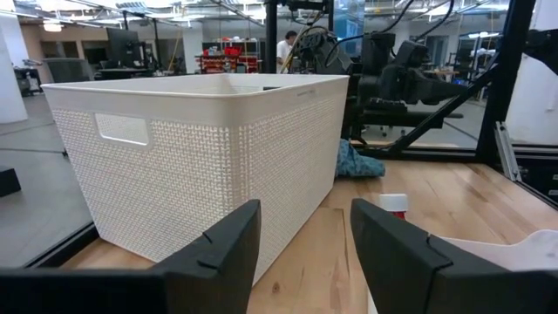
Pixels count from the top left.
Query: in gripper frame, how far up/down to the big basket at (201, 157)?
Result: 27 millimetres down
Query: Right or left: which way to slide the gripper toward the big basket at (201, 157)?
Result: left
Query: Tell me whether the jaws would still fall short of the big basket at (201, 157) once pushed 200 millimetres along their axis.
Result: No
